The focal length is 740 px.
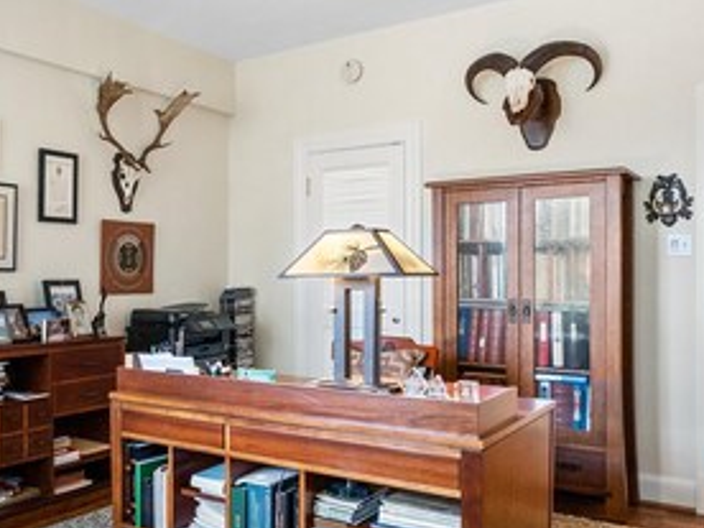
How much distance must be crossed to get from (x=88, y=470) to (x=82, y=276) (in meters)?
1.13

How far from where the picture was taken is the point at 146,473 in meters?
2.60

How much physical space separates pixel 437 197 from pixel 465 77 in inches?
31.5

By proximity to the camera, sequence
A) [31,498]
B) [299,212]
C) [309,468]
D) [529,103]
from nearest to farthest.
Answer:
1. [309,468]
2. [31,498]
3. [529,103]
4. [299,212]

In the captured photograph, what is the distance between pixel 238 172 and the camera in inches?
212

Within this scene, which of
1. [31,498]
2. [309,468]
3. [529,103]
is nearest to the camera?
[309,468]

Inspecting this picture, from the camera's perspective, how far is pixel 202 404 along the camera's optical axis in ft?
8.02

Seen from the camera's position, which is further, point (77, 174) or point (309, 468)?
point (77, 174)

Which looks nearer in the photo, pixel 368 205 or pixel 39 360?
pixel 39 360

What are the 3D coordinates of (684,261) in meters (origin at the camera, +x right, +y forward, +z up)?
(1.64, 4.01, 0.01)

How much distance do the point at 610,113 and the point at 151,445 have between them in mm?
2982

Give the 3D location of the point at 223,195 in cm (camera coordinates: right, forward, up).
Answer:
(-97, 536, 51)

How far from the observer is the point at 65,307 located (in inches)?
158

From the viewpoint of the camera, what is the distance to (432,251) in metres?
4.31

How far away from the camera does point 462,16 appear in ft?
14.9

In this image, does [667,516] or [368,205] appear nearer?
[667,516]

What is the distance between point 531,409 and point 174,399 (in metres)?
1.19

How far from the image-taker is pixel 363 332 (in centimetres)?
238

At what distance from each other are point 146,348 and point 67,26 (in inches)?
76.9

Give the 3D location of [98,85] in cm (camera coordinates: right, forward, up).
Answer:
(-157, 433, 110)

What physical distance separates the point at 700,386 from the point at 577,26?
77.9 inches

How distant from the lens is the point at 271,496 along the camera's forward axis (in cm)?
233

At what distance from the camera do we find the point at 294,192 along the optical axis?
202 inches
